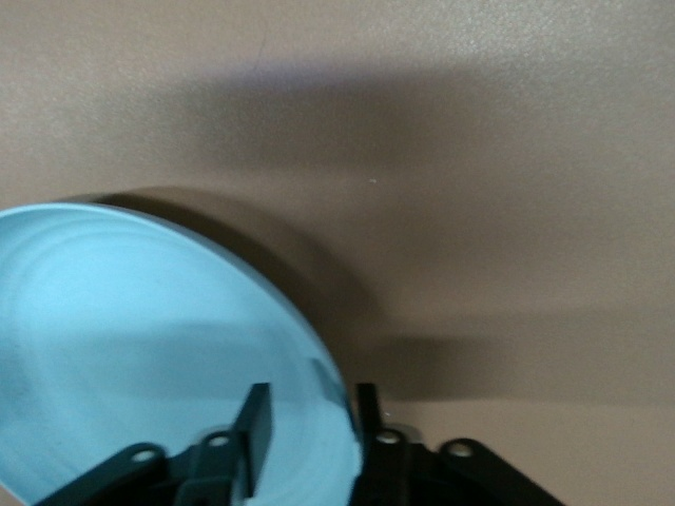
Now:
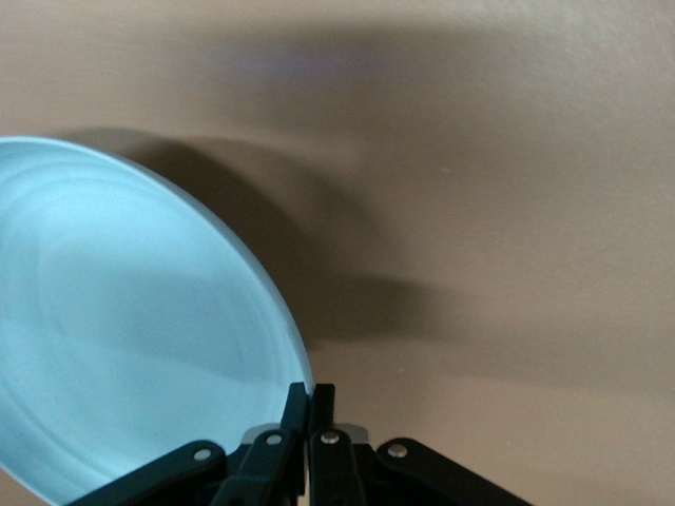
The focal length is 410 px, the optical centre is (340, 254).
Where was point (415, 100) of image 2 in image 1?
[315, 114]
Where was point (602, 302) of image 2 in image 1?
[591, 299]
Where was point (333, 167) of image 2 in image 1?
[249, 205]
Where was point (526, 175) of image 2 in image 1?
[460, 171]
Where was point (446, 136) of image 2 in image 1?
[359, 146]
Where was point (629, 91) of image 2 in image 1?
[546, 51]
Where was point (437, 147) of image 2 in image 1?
[352, 160]
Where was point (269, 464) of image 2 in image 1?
on the gripper
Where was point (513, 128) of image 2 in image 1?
[429, 121]
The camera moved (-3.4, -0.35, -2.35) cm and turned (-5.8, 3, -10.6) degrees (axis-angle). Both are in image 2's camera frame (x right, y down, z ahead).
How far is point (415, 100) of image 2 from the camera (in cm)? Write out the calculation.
Match in image 1: (315, 114)
Lens distortion: small
Without the rotation = (315, 114) rotated by (5.8, -3, 10.6) degrees = (323, 61)
Disparity in x = 323 - 415 = -92 px
Pixels from centre = 323 - 340 = -17 px
Depth = (focal length × move right - pixels from centre × move ahead) / disparity = (410 × (-3.4) - (-17) × (-2.35)) / (-92) = (-1394 - 39.95) / (-92) = -1433.95 / (-92) = 15.6 cm
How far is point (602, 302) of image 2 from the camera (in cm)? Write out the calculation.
Match in image 1: (591, 299)
Lens distortion: small
Without the rotation = (591, 299) rotated by (5.8, -3, 10.6) degrees = (552, 298)
Disparity in x = 552 - 602 = -50 px
Pixels from centre = 552 - 340 = 212 px
Depth = (focal length × move right - pixels from centre × move ahead) / disparity = (410 × (-3.4) - 212 × (-2.35)) / (-50) = (-1394 - (-498.2)) / (-50) = -895.8 / (-50) = 17.9 cm
